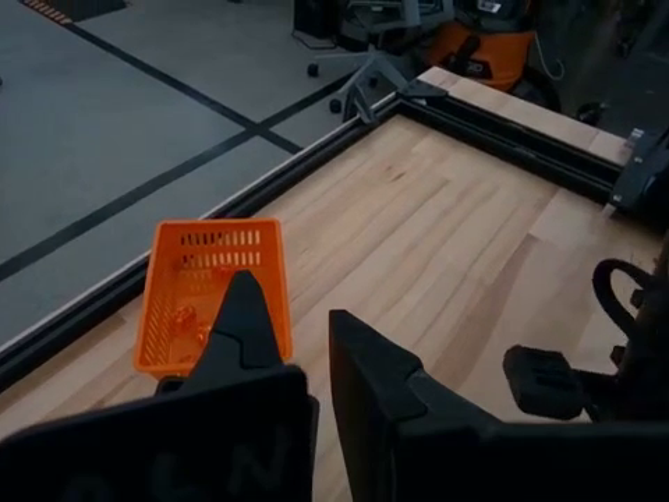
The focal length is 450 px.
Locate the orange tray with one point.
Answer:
(212, 292)

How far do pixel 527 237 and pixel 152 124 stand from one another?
204.3 centimetres

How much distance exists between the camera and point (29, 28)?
2751 millimetres

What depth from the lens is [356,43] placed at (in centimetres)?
290.8

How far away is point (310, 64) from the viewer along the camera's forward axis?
2.65 m

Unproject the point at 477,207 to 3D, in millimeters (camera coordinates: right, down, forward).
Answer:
(173, -53, 563)

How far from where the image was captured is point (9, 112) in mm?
2089

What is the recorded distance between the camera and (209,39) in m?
2.89

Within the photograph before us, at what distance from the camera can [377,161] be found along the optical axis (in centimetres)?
61.2

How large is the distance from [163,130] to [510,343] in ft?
6.79

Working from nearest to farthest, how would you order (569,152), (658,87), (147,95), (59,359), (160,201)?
(59,359)
(569,152)
(160,201)
(147,95)
(658,87)

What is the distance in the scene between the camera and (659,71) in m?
2.87

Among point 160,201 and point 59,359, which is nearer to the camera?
point 59,359

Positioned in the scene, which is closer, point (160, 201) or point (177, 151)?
point (160, 201)

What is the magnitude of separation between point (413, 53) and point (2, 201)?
215.0cm

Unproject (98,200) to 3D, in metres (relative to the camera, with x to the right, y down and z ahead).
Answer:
(-0.944, -0.203, 1.738)

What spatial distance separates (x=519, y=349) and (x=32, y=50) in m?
3.20

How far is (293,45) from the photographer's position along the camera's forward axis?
2948 mm
